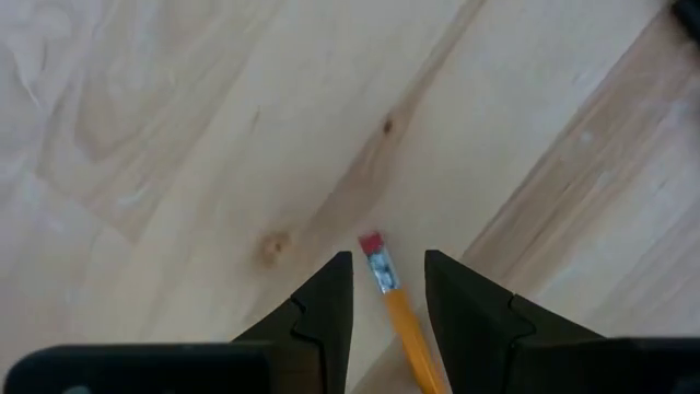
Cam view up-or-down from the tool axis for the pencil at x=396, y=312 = down
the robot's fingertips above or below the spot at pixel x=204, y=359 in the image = above
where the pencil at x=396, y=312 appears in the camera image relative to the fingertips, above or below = below
